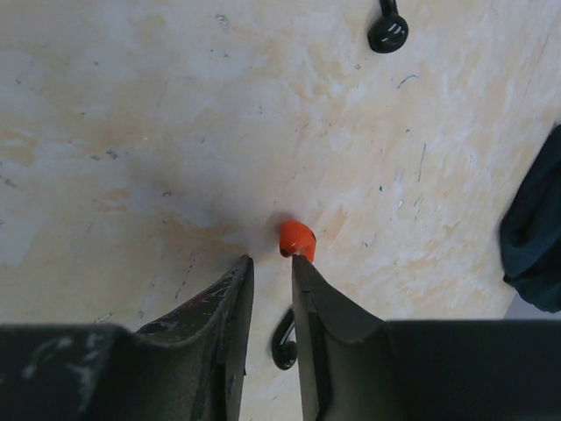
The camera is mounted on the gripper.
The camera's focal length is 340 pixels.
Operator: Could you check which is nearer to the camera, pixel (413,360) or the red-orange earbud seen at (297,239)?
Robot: Pixel (413,360)
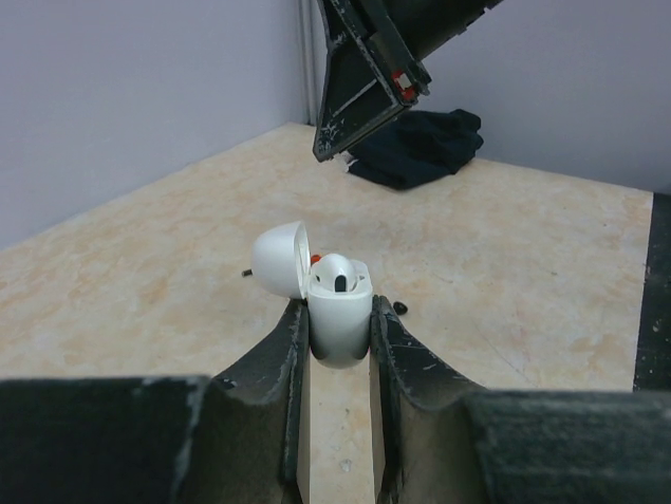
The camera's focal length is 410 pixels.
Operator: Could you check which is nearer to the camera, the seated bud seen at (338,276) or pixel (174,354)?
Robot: The seated bud seen at (338,276)
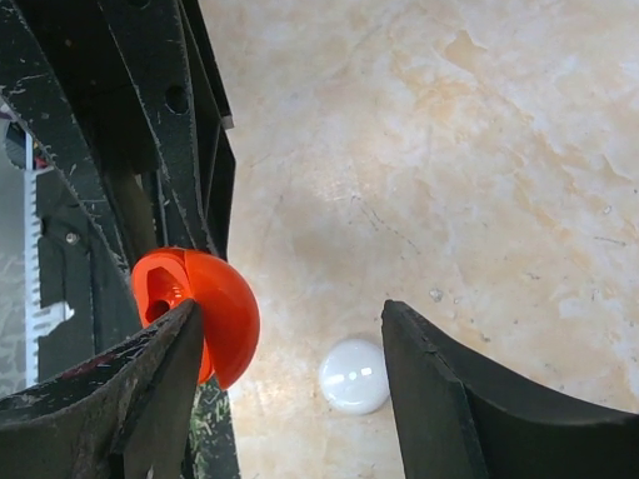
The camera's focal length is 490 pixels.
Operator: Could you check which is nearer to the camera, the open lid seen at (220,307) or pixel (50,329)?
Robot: The open lid seen at (220,307)
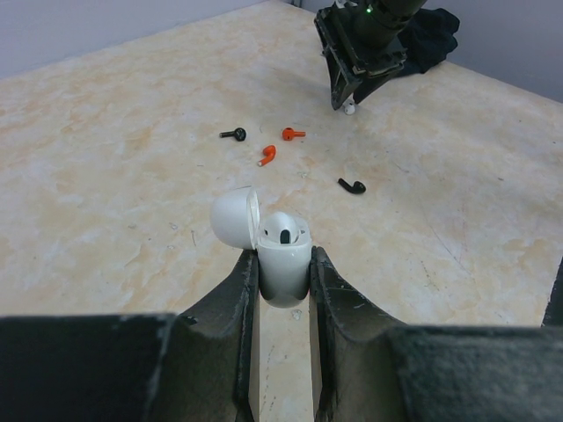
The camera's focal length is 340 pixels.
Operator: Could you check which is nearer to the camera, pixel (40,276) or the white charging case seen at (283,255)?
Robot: The white charging case seen at (283,255)
